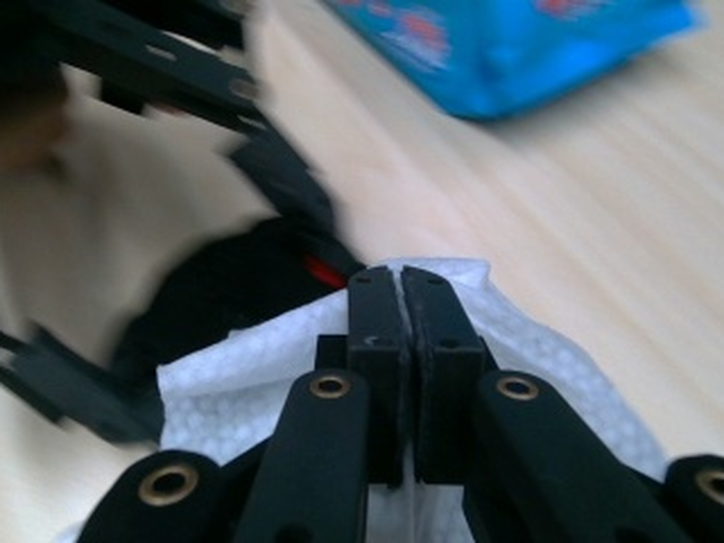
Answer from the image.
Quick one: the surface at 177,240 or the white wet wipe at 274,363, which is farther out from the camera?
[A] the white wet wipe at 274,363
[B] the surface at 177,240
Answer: B
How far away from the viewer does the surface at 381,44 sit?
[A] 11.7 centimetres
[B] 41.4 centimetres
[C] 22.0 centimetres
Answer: C
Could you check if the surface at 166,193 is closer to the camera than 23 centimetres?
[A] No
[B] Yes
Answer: B
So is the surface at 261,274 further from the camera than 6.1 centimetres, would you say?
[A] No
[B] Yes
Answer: B
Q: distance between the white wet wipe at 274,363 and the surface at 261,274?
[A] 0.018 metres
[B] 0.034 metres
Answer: B
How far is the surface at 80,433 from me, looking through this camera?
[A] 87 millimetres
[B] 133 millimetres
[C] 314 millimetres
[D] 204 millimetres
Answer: B
